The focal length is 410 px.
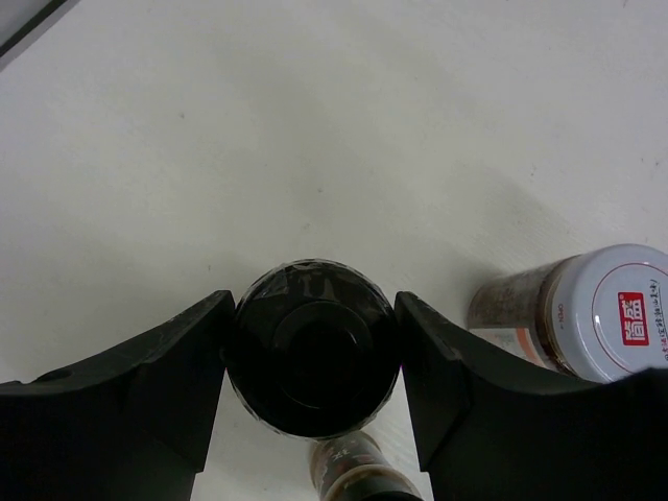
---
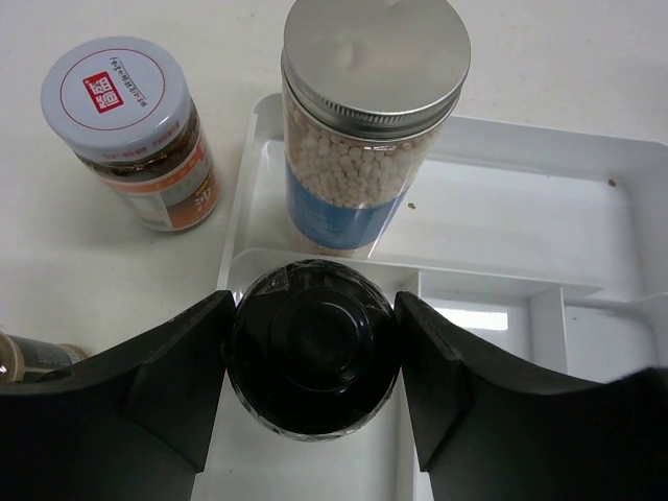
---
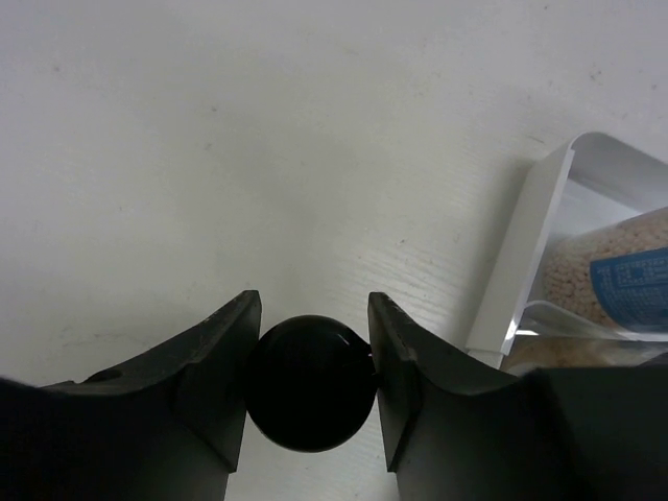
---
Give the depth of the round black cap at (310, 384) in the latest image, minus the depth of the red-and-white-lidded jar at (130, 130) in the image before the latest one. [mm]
-53 mm.
